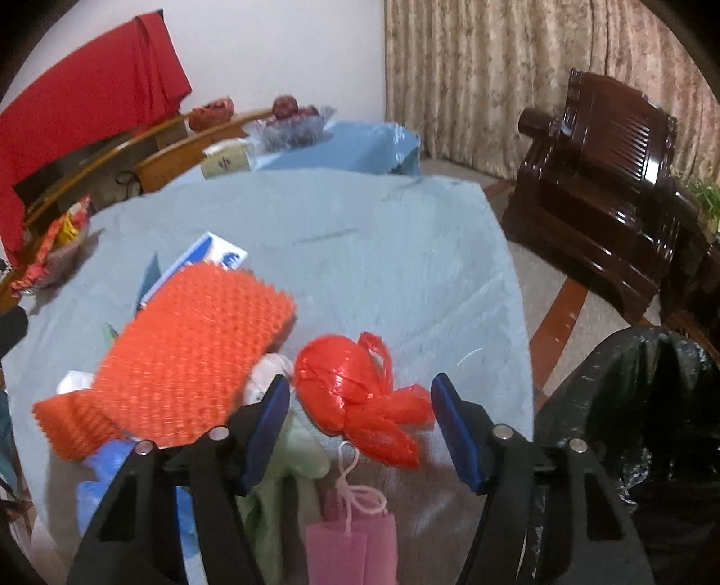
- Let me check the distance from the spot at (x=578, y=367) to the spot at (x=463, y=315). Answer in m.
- About 0.097 metres.
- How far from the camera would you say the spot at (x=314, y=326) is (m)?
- Its depth is about 0.214 metres.
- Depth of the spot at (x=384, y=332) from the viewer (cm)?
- Somewhere near 20.5 centimetres.
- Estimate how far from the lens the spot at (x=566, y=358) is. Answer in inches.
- Around 27.5 inches.
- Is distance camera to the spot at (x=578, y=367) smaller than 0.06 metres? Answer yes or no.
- No.
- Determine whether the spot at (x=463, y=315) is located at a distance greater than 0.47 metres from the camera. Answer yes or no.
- No.
